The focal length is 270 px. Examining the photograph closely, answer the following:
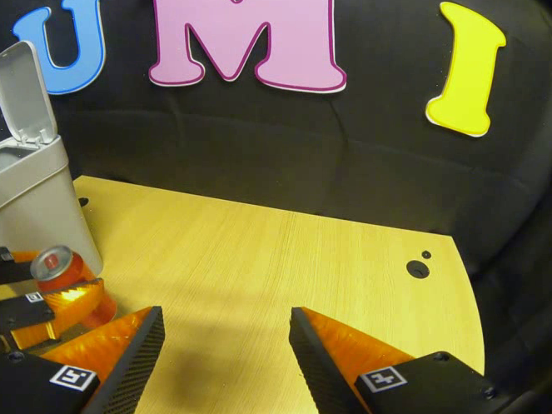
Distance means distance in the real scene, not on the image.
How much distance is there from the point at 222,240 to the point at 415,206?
1.513 feet

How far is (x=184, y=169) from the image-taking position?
61.1 cm

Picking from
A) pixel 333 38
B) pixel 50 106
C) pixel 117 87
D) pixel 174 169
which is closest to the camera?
pixel 50 106

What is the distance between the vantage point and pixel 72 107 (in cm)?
48.4

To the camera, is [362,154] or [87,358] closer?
[87,358]

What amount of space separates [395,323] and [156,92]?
69.0 centimetres

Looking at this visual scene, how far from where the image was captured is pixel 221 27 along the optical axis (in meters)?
0.361

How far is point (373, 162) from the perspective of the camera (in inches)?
20.54

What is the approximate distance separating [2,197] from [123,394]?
1.074 ft

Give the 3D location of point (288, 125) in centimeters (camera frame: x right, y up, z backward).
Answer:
(2.9, 17.8, -49.5)

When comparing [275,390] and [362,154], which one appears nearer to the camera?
[275,390]

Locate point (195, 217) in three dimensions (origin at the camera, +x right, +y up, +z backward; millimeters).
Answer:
(-192, -30, -617)

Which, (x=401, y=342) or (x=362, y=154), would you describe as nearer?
(x=401, y=342)

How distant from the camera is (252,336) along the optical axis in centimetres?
37.6

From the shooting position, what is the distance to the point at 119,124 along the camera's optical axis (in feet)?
1.719

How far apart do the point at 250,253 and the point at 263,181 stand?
0.190 m

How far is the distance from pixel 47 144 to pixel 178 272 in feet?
1.164

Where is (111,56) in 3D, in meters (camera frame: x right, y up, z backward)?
(-0.319, 0.366, -0.392)

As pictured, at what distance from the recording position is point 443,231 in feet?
2.039

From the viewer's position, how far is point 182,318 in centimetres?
38.6

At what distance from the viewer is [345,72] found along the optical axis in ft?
1.311

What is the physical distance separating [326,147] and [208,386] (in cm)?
51.5

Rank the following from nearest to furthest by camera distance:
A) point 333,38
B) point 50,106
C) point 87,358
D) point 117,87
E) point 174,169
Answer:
point 87,358 → point 50,106 → point 333,38 → point 117,87 → point 174,169
